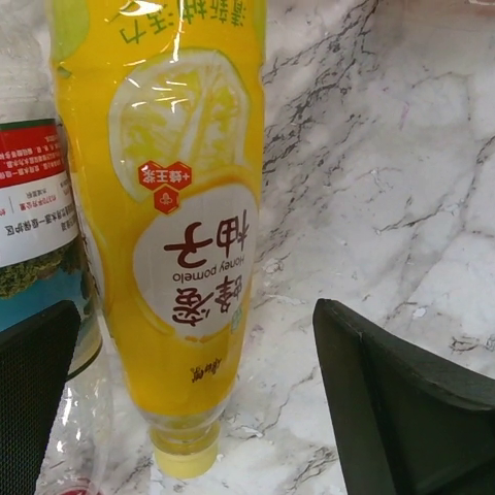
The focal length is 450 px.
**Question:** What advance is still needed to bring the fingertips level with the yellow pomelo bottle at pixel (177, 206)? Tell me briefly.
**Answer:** That'd be 0.5 inches.

